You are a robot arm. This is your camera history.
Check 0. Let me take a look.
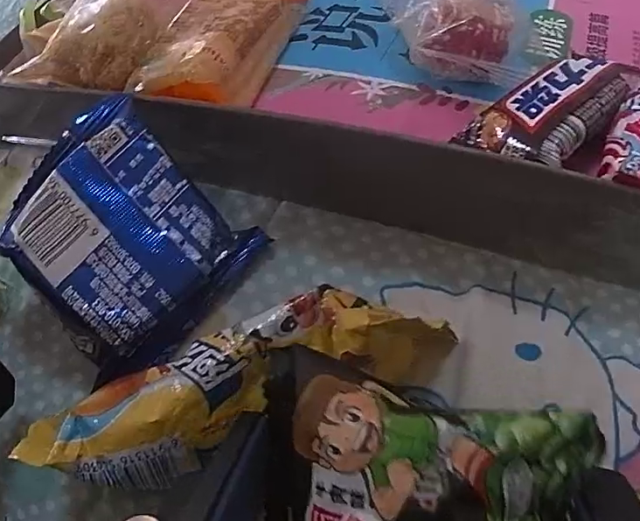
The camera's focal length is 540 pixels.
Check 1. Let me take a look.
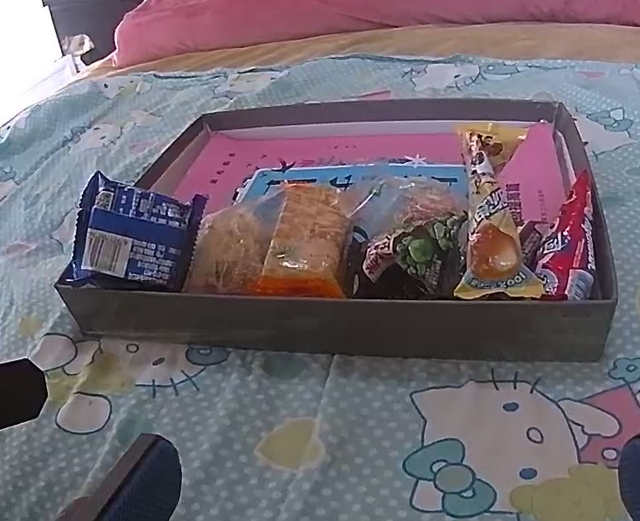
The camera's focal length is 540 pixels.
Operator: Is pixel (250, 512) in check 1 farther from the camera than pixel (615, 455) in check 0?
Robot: yes
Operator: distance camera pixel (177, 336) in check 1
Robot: approx. 11.4 in
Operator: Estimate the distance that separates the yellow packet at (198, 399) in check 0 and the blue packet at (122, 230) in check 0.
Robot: approx. 2.1 in
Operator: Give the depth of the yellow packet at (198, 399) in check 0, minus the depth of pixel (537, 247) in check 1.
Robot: -5.6 in
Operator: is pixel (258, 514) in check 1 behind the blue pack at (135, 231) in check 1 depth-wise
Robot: no
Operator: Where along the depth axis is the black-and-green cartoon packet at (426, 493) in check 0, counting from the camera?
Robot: approx. 3.4 in
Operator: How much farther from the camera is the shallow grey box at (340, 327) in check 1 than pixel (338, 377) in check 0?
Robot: 5.9 in
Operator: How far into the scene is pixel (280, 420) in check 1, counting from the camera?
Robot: approx. 9.5 in
